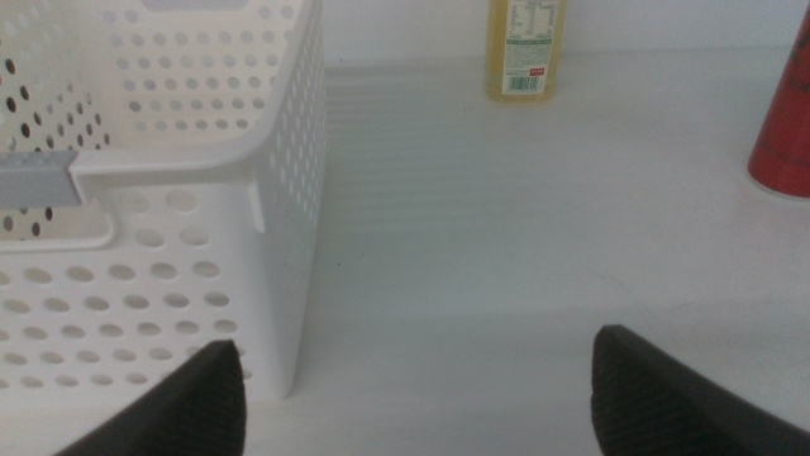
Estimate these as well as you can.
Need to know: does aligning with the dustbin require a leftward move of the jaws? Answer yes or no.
Yes.
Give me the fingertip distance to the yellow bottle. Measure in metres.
Approx. 0.419 meters.
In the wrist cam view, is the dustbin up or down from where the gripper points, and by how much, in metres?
Up: 0.027 meters.
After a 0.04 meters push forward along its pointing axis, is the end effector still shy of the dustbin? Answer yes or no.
Yes.
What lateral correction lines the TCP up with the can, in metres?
Right: 0.240 meters.
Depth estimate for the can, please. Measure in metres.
Approx. 0.369 meters.
